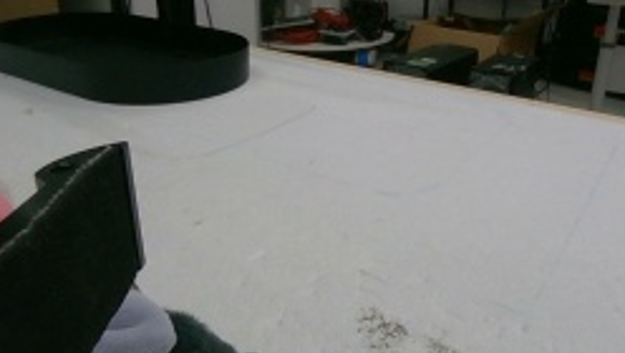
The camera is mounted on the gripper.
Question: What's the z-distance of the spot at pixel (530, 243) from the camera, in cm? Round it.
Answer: 25cm.

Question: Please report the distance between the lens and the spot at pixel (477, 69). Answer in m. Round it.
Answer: 1.77m.

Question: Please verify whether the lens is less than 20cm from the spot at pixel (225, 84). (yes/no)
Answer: No.

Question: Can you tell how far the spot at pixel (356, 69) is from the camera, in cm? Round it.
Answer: 52cm.

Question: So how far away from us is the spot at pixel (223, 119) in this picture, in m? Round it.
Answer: 0.39m.

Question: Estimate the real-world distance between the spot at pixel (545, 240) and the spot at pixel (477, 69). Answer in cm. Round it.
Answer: 163cm.

